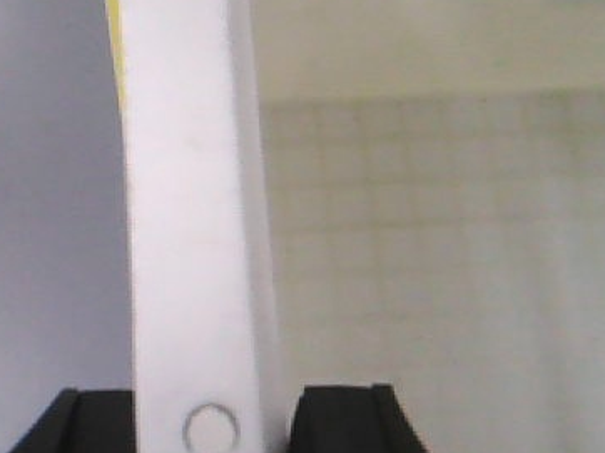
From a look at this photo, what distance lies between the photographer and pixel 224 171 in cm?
9.7

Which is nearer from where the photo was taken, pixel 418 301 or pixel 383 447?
pixel 383 447

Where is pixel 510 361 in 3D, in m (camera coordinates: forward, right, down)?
(0.318, 0.077, 0.051)

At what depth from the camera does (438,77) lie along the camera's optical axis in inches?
13.02

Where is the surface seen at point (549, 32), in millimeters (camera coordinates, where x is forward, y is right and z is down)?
(310, 88, -70)

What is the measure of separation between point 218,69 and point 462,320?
0.237m

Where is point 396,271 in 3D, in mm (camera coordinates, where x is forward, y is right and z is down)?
(323, 36, 17)

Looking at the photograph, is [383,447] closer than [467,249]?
Yes

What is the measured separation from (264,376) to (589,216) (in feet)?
0.907

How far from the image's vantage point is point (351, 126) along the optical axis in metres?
0.340

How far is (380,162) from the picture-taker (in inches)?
13.26

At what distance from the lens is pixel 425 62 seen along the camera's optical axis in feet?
1.042

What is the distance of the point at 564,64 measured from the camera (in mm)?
333

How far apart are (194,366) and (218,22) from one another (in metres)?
0.043

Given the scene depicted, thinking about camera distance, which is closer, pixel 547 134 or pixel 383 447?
pixel 383 447

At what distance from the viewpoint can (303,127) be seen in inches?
13.34

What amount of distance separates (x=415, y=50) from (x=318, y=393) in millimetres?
226

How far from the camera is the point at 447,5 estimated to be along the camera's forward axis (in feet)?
0.938

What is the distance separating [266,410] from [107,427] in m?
0.021

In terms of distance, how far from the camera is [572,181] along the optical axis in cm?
34.5
